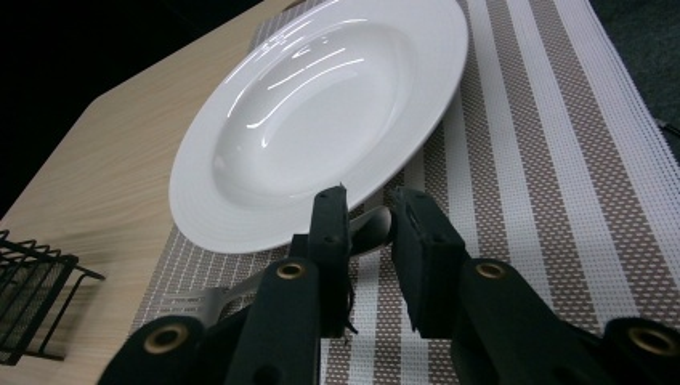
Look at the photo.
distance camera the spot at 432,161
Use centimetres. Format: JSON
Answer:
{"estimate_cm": 18.5}
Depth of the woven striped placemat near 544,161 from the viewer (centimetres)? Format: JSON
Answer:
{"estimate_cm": 15.3}
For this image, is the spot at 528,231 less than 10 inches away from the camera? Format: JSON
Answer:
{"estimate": true}
